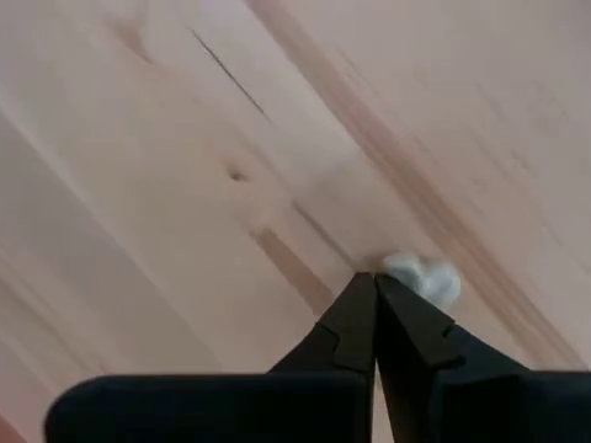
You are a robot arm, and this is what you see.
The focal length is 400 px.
relative depth the spot at pixel column 54, row 190 wrt the small whitish trinket @ column 422, row 279 ... 4.3 cm
real distance the spot at pixel column 582, row 21 to the small whitish trinket @ column 422, row 279 ... 6.9 cm
the spot at pixel column 582, row 21 depth value ... 7.5 cm
the spot at pixel column 262, row 156 depth from viewpoint ... 11.3 cm
depth of the spot at pixel column 557, row 228 ... 8.9 cm
